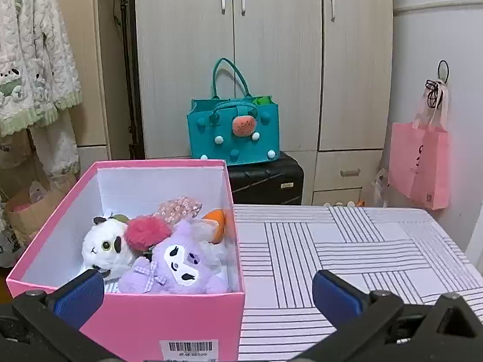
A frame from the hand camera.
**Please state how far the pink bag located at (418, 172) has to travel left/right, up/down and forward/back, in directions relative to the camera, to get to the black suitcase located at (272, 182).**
Left 52.5 centimetres, down 3.7 centimetres, forward 11.5 centimetres.

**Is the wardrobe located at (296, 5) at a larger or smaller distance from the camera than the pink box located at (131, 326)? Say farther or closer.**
Farther.

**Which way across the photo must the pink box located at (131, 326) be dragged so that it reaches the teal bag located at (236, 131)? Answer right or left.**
Right.

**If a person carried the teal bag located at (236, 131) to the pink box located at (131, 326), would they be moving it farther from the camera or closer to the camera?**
Closer.

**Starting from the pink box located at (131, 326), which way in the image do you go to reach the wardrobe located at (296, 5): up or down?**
Up.

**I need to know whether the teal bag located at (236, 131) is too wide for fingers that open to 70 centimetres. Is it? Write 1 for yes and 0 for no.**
0

